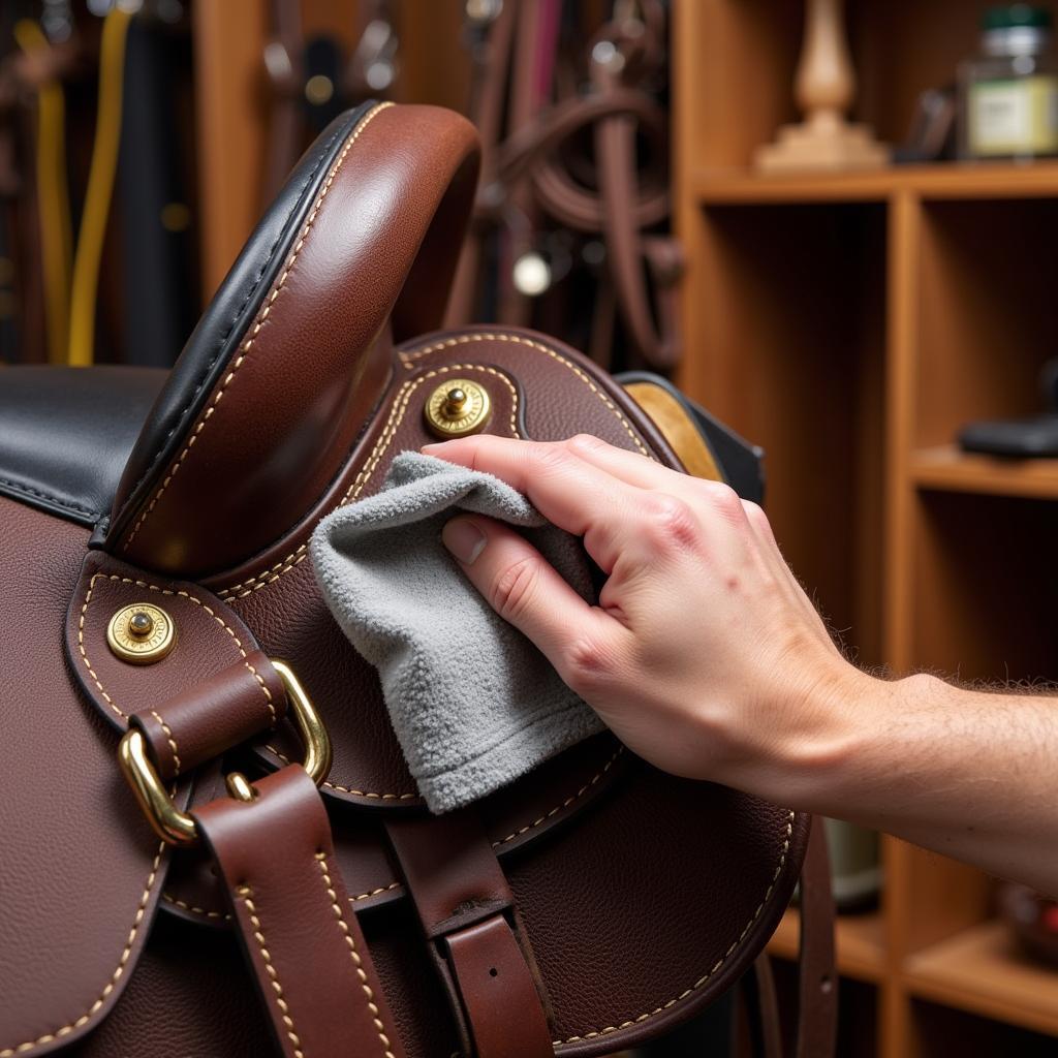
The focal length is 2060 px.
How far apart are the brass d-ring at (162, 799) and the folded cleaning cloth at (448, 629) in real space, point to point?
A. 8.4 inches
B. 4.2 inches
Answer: B
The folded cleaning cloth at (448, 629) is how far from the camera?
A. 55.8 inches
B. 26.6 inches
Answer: B
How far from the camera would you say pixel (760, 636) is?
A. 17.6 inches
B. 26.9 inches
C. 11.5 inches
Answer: B
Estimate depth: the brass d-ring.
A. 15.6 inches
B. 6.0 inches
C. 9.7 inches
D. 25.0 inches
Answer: D
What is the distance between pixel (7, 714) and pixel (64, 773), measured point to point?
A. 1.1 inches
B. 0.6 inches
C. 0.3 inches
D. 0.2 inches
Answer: A
